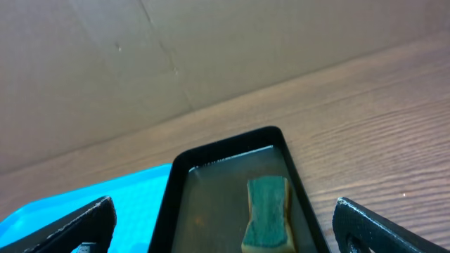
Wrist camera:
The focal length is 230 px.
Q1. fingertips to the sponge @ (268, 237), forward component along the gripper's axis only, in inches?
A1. 3.5 inches.

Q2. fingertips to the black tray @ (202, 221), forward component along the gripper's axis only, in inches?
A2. 6.1 inches.

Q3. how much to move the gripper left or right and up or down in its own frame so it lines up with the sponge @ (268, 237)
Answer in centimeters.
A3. 4.5 centimeters to the right, 12.5 centimeters down.

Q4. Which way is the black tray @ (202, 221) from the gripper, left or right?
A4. Left.

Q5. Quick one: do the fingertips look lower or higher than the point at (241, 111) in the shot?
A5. Lower.

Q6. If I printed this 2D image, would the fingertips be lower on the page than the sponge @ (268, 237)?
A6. No.

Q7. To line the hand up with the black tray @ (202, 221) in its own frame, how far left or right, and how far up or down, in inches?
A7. 1.2 inches to the left, 7.0 inches down.

